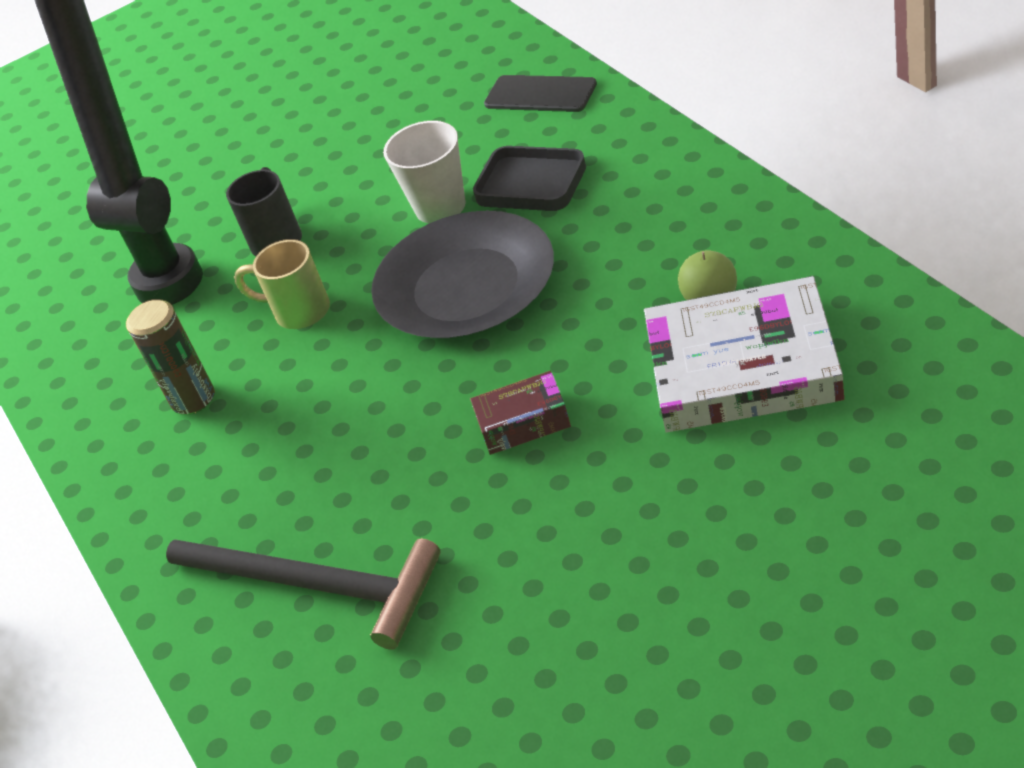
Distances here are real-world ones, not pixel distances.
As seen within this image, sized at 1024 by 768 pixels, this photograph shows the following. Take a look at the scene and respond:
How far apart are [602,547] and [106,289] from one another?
2.622 ft

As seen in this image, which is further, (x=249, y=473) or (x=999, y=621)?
(x=249, y=473)

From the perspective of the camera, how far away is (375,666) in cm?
135.2

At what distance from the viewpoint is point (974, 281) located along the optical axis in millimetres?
2688

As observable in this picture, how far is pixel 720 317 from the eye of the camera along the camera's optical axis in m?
1.519

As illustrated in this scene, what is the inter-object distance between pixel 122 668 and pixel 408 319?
1.135 meters

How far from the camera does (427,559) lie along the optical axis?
139.9 centimetres

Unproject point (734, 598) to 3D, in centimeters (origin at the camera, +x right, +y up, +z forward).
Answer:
(20.0, -19.3, 131.9)

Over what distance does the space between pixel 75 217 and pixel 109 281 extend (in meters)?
0.170

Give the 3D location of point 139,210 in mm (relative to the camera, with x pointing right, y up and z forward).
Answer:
(-431, 201, 1697)

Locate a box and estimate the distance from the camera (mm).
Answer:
[520,412], 1489 mm

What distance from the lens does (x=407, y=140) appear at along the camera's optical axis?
70.32 inches

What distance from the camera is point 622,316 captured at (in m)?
1.607

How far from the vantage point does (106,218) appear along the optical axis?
1.716 meters

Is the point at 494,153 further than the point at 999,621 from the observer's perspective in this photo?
Yes

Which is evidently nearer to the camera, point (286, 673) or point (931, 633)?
point (931, 633)

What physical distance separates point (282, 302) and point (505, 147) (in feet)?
1.192

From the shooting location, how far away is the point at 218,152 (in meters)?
2.010

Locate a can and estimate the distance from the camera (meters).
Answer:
(170,356), 1.583 meters
